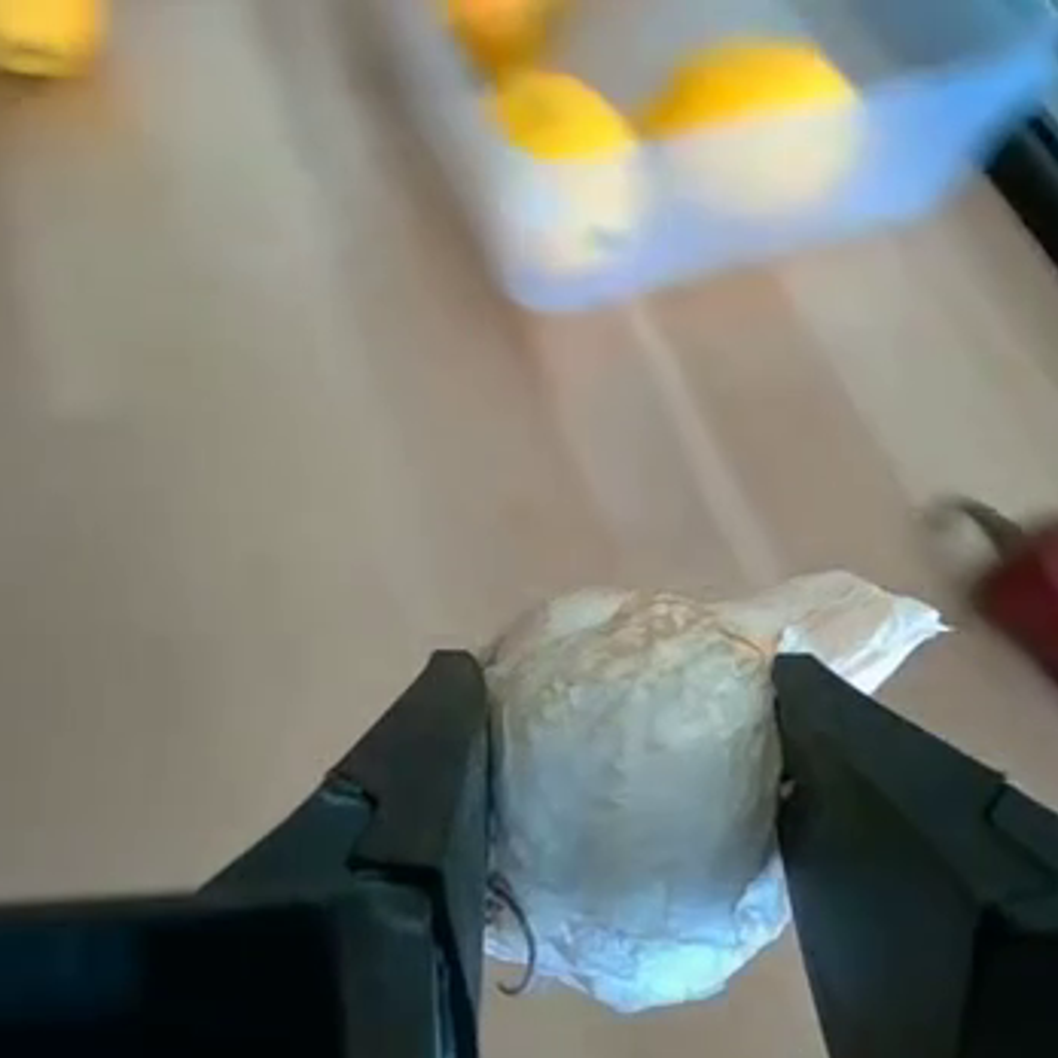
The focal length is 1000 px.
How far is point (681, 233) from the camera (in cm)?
30.8
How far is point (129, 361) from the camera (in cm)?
30.0
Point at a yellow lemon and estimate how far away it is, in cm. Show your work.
Pixel: (754, 120)
Edges: (644, 129), (861, 129)
Size in pixels = 861 - 644 = 217 px
Real size ≈ 6.5 cm
Depth = focal length · real size / size in pixels = 1000 · 6.5 / 217 = 30.0 cm
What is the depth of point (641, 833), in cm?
9.3
